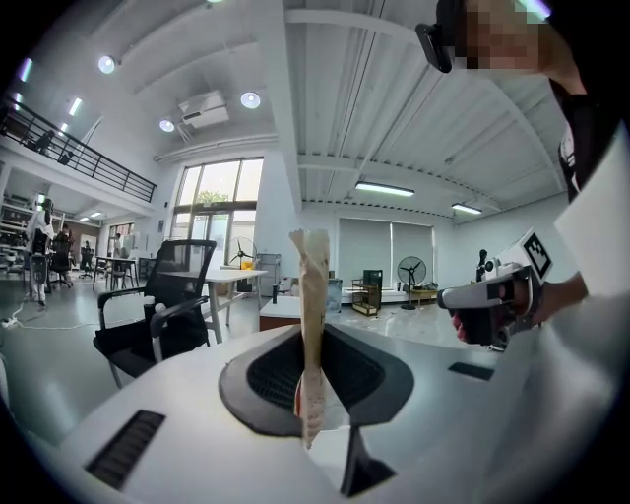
**Between the toothbrush at (313, 324) and the spot at (346, 142), which is at greater depth? Use a full sentence.**
For the toothbrush at (313, 324) versus the spot at (346, 142), the deeper object is the spot at (346, 142).

**Please tell me the depth of the spot at (185, 234) as seen from the camera. Give it in feet. Use a full sentence.**
The estimated depth of the spot at (185, 234) from the camera is 13 feet.

**The spot at (405, 337) is how far from the camera, in feet? Use a full sentence.**
Measured from the camera, the spot at (405, 337) is 6 feet away.

**Could you estimate how far the spot at (389, 160) is from the camera, in feet? Use a full sentence.**
Along the camera's viewing axis, the spot at (389, 160) is 7 feet out.

**which one is more distant the spot at (316, 301) or the spot at (295, 146)
Use a full sentence.**
Comparing how far the spot at (316, 301) and the spot at (295, 146) are from the camera, the farther is the spot at (295, 146).

